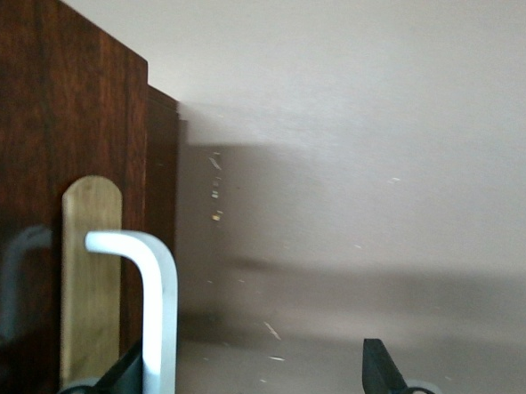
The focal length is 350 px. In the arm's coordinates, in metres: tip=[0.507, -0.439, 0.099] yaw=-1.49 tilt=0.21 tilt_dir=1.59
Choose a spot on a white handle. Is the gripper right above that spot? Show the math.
White handle: at (156, 321)
Spot straight below the gripper: (300, 285)
Error right in the image ≈ -0.028 m
Error up in the image ≈ 0.027 m, ignoring height (the point only appears below the landing spot because of the viewpoint)
Image right, in the arm's axes = (cos(yaw), sin(yaw)) = (cos(-1.49), sin(-1.49)) = (0.081, -0.997)
Image up, in the arm's axes = (-sin(yaw), cos(yaw)) = (0.997, 0.081)
Move = error right × image right + error up × image up = -0.028 × (0.081, -0.997) + 0.027 × (0.997, 0.081) = (0.025, 0.030) m
Goal = tip + move = (0.507, -0.439) + (0.025, 0.030) = (0.532, -0.409) m
Length of the move = √(0.025² + 0.030²) = 0.039 m
Lined up (within 0.02 m)? 0.039 ≥ 0.02, so no
